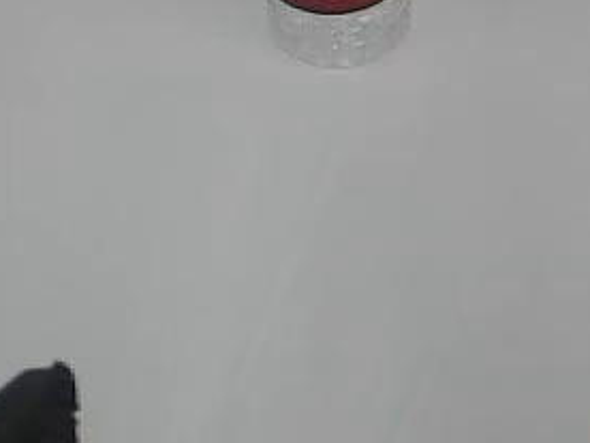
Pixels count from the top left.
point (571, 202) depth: 0.406 m.
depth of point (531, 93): 0.441 m.
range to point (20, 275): 0.406 m.
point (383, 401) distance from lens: 0.363 m.
